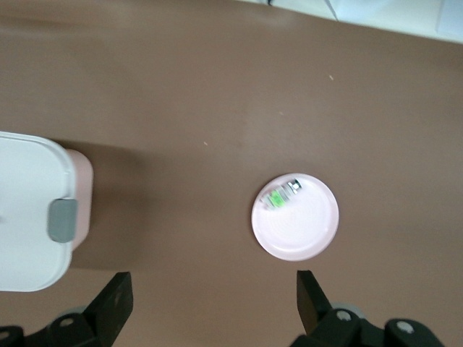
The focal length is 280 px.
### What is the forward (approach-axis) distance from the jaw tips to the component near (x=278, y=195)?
15.8 in

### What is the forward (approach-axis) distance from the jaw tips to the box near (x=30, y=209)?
9.8 in

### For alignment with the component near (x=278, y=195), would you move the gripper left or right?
right

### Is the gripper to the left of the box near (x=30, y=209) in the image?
no

